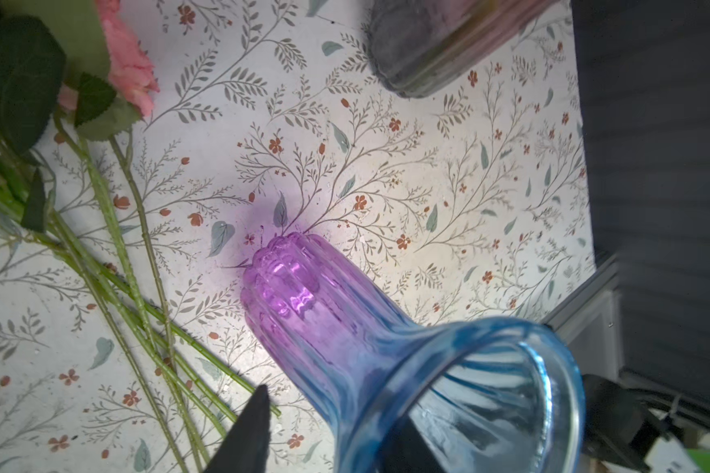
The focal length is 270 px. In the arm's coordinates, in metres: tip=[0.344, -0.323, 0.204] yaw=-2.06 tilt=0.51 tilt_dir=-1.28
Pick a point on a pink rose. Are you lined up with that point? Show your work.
Pink rose: pixel (132, 78)
Going straight down, the gripper lands at: (318, 401)
Error right in the image ≈ -0.076 m
Error up in the image ≈ 0.143 m
Image right, in the arm's axes = (cos(yaw), sin(yaw)) = (cos(-2.06), sin(-2.06)) = (-0.470, -0.883)
Image up, in the arm's axes = (-sin(yaw), cos(yaw)) = (0.883, -0.470)
Move = error right · image right + error up · image up = -0.076 · (-0.470, -0.883) + 0.143 · (0.883, -0.470) = (0.162, 0.000) m
Goal = tip + move = (0.344, -0.323) + (0.162, 0.000) = (0.506, -0.323) m
Distance to move = √(0.162² + 0.000²) = 0.162 m
Lined up (within 0.02 m)? 0.162 ≥ 0.02, so no
